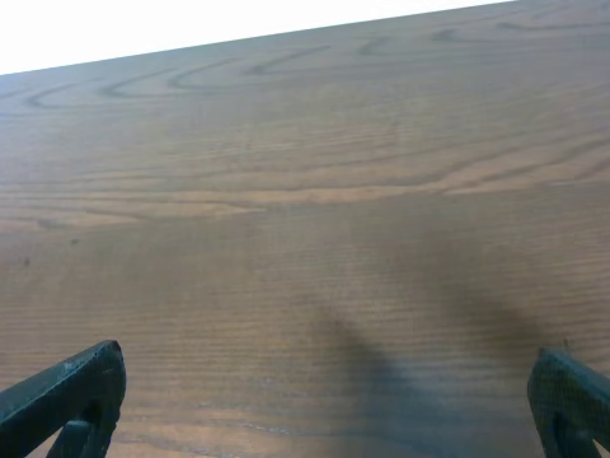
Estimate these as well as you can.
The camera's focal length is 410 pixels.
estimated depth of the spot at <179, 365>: 25.3 centimetres
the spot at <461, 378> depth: 21.4 centimetres
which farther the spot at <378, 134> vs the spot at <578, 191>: the spot at <378, 134>
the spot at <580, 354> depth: 20.9 centimetres
